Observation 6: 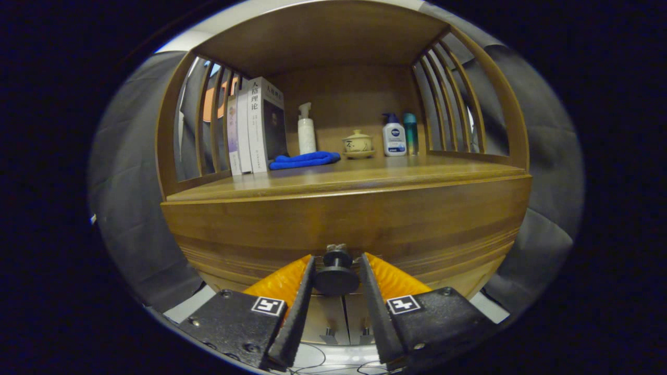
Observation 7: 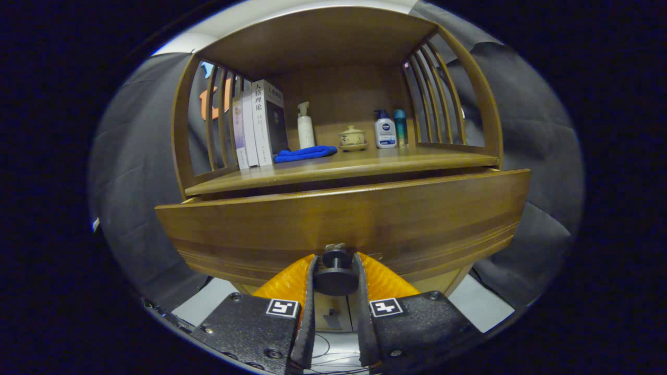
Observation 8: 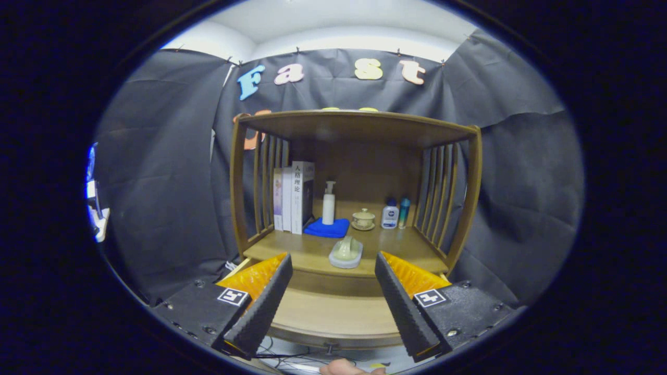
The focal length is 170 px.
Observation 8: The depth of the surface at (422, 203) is 59 centimetres.
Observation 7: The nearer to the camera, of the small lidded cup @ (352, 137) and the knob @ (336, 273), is the knob.
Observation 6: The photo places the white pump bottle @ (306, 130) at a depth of 41 centimetres.
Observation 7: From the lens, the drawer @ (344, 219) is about 15 centimetres away.
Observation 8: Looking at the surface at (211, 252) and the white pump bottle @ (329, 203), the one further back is the surface at (211, 252).
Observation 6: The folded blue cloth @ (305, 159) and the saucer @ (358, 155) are 13 centimetres apart.
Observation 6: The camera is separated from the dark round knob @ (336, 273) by 11 centimetres.
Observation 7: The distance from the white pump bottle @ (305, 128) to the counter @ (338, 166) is 33 centimetres.
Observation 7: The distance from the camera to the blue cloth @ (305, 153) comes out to 38 centimetres.
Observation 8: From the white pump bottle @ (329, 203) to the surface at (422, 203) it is 36 centimetres.
